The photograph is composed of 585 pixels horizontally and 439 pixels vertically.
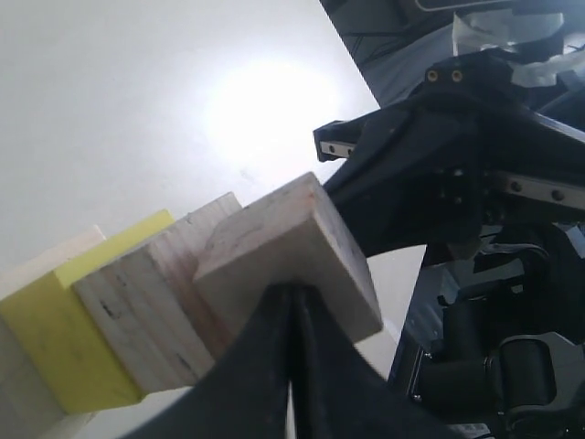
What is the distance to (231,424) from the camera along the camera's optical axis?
61 millimetres

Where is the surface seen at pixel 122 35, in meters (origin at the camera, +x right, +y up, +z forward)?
(-0.154, 0.151, 0.418)

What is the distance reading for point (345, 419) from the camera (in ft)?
0.206

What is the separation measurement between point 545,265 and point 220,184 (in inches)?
44.33

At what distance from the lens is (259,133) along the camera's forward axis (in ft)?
1.724

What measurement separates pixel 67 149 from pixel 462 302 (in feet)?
4.498

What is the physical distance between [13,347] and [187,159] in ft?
0.815

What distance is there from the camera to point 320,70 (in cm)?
70.7

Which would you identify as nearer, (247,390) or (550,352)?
(247,390)

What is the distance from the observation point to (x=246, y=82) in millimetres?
542

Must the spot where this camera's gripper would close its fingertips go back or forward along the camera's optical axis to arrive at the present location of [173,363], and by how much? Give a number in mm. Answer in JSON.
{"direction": "forward", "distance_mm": 35}

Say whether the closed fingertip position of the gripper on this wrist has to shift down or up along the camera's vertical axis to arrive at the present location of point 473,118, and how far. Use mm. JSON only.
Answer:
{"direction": "up", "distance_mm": 64}

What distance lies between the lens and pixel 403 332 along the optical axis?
0.623 m

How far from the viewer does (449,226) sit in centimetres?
18.8

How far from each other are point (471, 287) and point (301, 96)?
1.080m

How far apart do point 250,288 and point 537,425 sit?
0.445m

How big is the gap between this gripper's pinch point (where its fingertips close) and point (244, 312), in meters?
0.016

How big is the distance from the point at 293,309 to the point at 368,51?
2.566 m

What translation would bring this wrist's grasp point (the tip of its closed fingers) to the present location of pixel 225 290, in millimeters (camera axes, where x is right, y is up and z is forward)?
(-20, 7, 5)

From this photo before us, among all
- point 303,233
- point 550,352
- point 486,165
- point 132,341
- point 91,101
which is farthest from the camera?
point 550,352

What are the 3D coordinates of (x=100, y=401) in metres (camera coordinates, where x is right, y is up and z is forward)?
(-0.077, -0.082, 0.185)

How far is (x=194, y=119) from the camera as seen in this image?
45.1 centimetres

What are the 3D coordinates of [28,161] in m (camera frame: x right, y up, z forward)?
(-0.180, 0.026, 0.312)

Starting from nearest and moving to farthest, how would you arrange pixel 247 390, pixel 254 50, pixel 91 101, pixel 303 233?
pixel 247 390 < pixel 303 233 < pixel 91 101 < pixel 254 50

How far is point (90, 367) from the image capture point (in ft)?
0.585

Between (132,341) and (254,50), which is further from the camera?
(254,50)

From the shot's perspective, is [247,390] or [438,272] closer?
[247,390]
